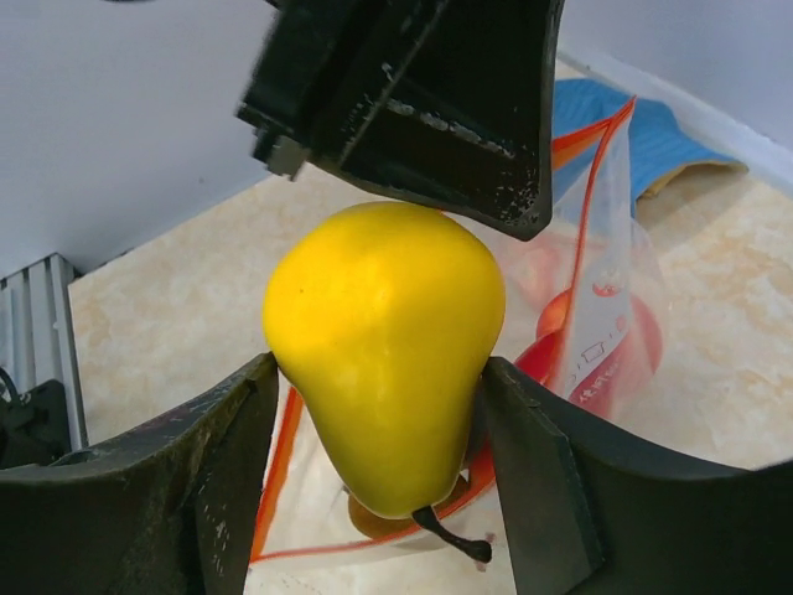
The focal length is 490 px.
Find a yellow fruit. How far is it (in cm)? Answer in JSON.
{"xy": [384, 303], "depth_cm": 11.9}
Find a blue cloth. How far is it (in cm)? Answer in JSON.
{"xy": [662, 148], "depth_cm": 44.8}
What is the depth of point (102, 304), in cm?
57.3
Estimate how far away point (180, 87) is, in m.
0.578
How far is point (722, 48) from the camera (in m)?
0.490
